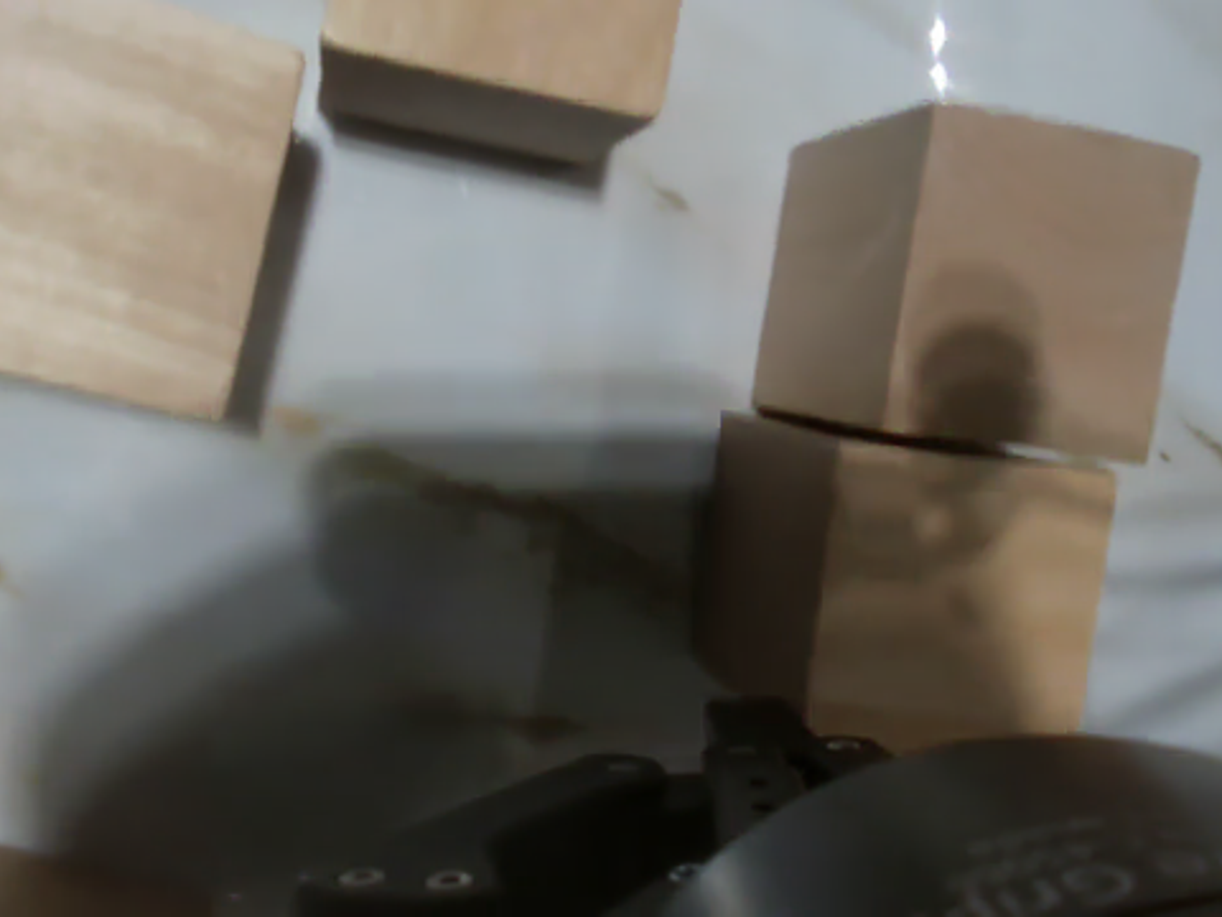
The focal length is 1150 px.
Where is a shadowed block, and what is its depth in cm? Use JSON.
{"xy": [902, 589], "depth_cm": 21.5}
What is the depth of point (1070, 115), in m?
0.28
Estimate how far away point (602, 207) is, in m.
0.25
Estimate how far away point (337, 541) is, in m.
0.25
